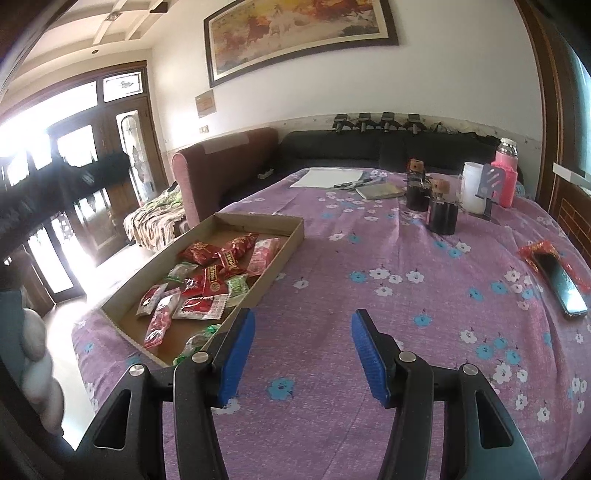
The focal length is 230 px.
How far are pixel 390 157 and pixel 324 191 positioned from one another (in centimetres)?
102.0

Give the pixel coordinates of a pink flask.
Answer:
(509, 180)

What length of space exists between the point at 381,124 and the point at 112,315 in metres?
1.73

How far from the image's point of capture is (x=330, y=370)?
7.38 inches

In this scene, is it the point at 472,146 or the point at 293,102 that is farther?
the point at 293,102

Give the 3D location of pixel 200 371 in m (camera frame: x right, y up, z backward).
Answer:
(-0.034, -0.040, -0.064)

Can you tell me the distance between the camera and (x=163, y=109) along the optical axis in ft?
7.46

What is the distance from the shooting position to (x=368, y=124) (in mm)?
1414

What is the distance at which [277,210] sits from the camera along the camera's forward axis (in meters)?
0.50

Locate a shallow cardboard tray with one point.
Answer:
(284, 244)

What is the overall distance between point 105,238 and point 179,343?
307.7 cm

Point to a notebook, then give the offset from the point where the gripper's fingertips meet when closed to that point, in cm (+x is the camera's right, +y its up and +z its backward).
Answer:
(379,190), offset (19.6, 19.7, -40.9)

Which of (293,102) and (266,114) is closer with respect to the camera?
(293,102)

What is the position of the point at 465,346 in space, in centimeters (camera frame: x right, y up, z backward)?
(17.0, -9.5, -17.5)

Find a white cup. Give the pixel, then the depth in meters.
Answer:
(473, 188), 0.375 meters

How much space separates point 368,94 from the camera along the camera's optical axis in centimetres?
135.9

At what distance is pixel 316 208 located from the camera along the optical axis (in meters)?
0.50

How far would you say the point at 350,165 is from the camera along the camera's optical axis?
1.48m

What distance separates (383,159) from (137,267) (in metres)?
2.35

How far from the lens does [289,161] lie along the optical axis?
1.70 metres

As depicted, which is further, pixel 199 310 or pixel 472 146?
pixel 472 146
